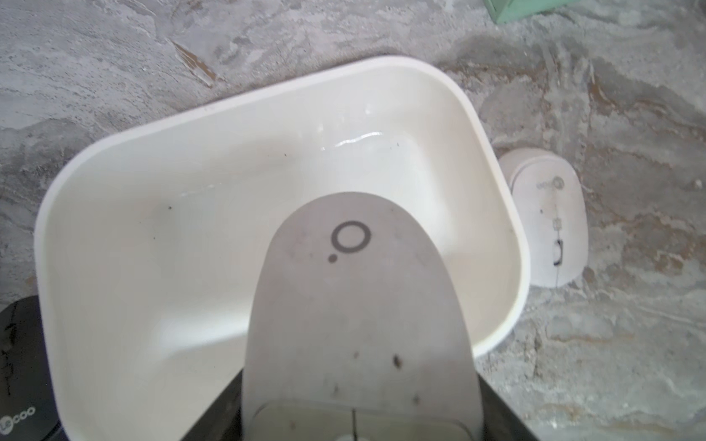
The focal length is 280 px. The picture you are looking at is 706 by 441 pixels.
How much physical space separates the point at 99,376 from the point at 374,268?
0.612 feet

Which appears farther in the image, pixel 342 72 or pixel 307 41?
pixel 307 41

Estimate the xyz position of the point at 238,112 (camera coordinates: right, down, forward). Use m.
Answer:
(-0.064, -0.057, 0.159)

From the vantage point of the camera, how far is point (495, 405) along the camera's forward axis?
2.81 inches

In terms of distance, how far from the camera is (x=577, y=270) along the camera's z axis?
205 millimetres

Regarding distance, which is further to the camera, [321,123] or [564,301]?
[564,301]

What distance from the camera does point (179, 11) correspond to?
233 mm

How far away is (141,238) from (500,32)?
0.33 metres

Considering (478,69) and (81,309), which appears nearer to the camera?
(81,309)

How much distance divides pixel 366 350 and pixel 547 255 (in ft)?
0.62

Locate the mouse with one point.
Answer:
(353, 305)

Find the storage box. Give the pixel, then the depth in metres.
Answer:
[155, 261], 0.204 metres

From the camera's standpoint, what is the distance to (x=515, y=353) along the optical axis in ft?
0.69

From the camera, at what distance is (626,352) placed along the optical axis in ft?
0.70

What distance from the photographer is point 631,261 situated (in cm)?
22.3

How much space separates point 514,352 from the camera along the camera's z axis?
210 millimetres

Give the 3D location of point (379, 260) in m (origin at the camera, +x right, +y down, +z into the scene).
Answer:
(0.007, 0.010, 0.074)

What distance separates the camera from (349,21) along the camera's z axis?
9.37 inches

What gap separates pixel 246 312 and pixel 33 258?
0.523 ft
